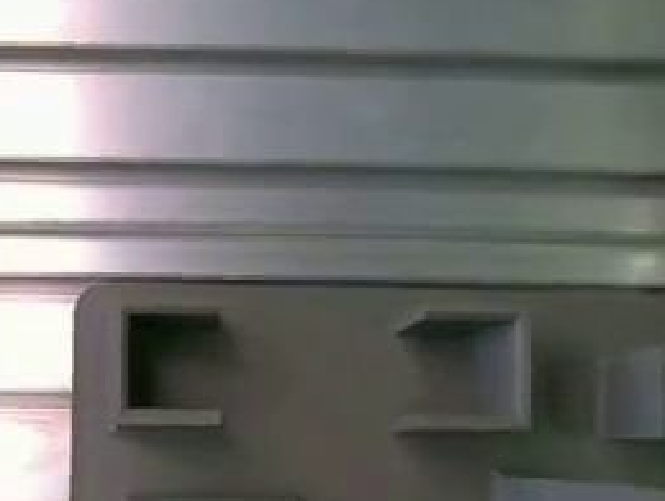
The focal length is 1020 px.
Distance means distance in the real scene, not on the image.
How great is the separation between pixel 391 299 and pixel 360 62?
8.5cm

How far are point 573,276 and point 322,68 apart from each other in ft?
0.370

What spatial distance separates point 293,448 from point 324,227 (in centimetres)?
7.7

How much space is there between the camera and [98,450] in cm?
32.5

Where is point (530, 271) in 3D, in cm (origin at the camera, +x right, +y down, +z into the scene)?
(6.7, 0.8, 36.7)

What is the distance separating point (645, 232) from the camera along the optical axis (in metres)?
0.377

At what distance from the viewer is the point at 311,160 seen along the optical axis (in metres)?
0.362

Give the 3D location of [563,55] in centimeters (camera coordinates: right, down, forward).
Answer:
(7.9, -6.6, 38.3)

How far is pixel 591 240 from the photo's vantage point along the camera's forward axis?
0.374 meters

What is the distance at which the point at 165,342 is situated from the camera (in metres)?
0.336

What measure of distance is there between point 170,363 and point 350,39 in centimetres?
12.9

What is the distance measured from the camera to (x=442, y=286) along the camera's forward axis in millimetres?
362

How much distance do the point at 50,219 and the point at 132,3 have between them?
0.080m

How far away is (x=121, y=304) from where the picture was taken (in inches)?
11.77

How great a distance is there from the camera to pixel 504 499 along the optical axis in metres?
0.339

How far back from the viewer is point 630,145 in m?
0.381

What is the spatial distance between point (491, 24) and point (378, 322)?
113mm

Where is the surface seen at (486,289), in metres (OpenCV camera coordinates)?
(0.052, 0.014, 0.364)
